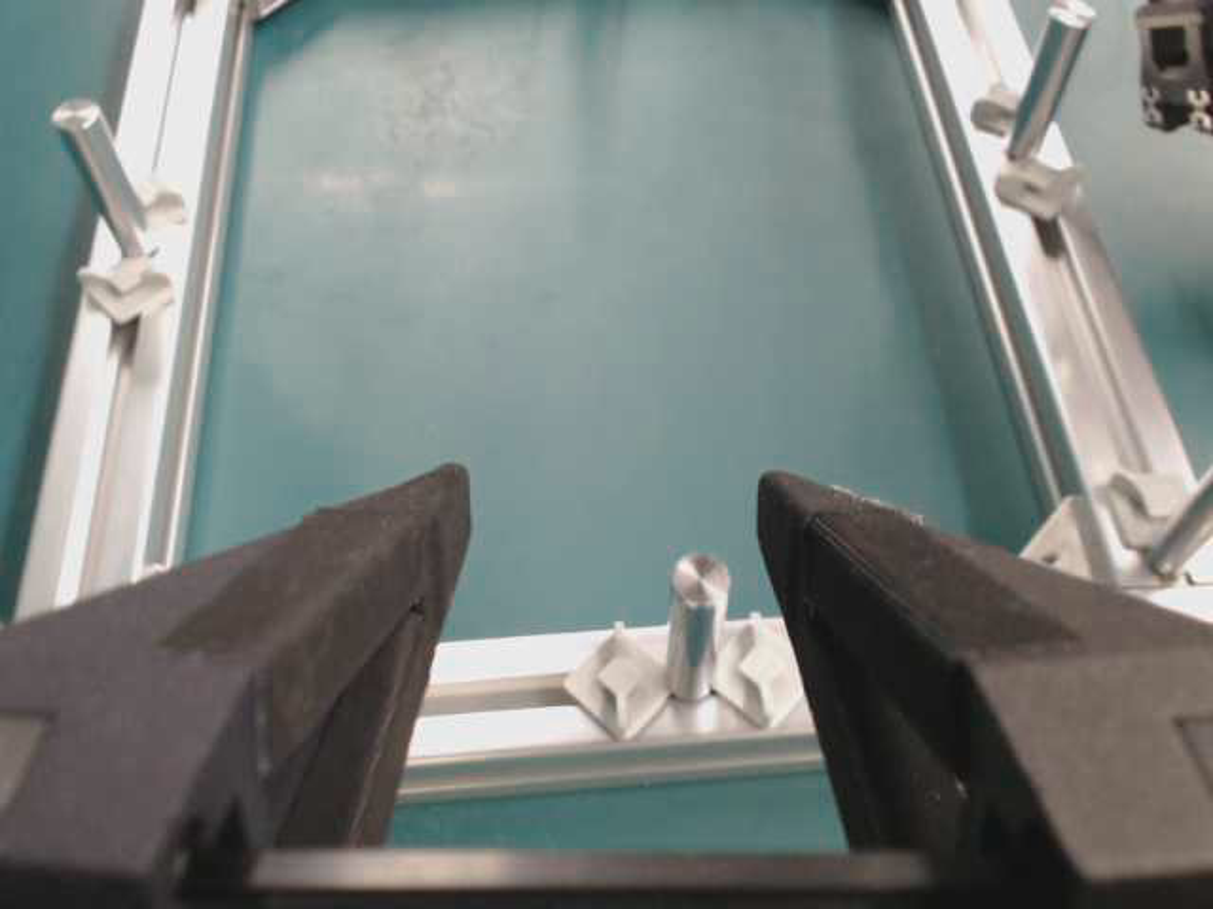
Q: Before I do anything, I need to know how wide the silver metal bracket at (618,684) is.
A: ~0.8 in
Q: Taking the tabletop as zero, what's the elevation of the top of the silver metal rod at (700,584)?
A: ~3.2 in
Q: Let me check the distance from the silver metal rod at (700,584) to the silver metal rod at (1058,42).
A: ~7.8 in
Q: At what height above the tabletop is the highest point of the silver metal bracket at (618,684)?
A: ~1.3 in
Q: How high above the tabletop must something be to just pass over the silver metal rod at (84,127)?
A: ~3.3 in
